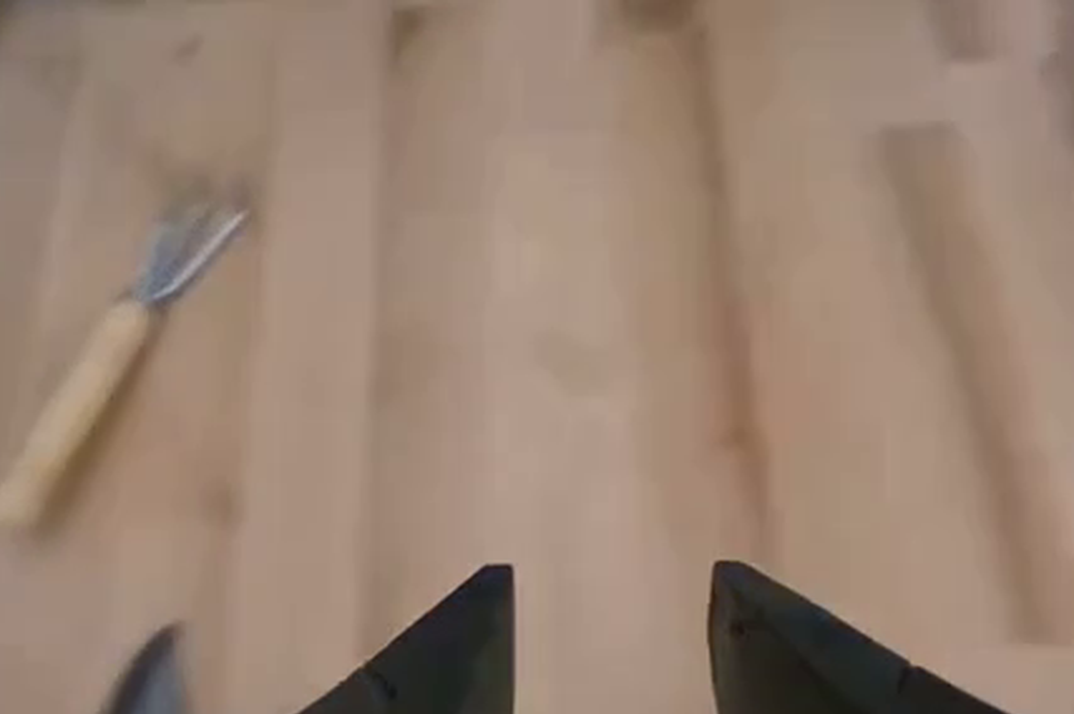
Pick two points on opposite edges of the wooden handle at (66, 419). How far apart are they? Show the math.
Actual size ~ 9.3 cm
Edges: (4, 524), (137, 303)
Size in the image = sqrt((137 - 4)**2 + (524 - 303)**2) = 258 px
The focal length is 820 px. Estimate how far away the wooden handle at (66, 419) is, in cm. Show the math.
Depth = focal length * actual size / size in the image = 820 * 9.3 / 258 = 29.6 cm
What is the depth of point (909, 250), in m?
0.302
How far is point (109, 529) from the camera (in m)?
0.290
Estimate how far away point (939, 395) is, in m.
0.282
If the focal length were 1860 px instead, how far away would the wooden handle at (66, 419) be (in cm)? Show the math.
Depth = focal length * actual size / size in the image = 1860 * 9.3 / 258 = 67.0 cm
